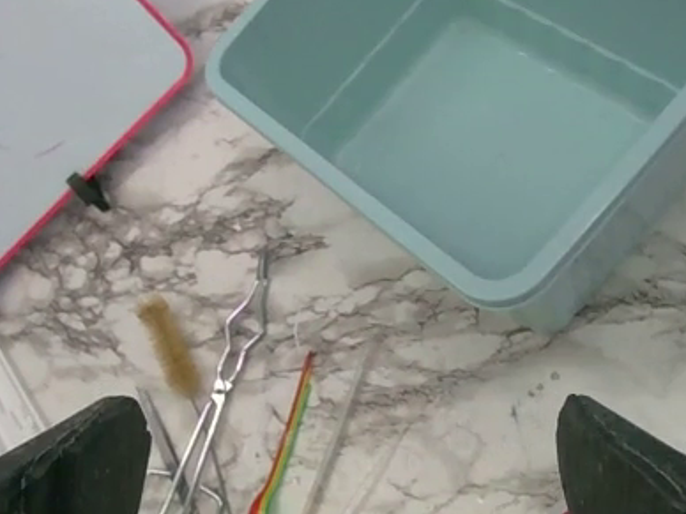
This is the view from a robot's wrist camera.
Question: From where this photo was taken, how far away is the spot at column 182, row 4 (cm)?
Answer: I'd say 79.9 cm.

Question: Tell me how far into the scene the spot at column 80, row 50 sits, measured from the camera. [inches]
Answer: The camera is 27.3 in from the spot at column 80, row 50.

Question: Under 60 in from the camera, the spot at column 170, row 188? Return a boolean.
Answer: True

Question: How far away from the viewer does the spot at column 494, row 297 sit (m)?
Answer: I'd say 0.376 m.

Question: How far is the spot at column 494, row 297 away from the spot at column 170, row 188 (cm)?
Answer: Around 41.3 cm.

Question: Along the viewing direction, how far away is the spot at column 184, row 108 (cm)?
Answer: 74.0 cm from the camera.

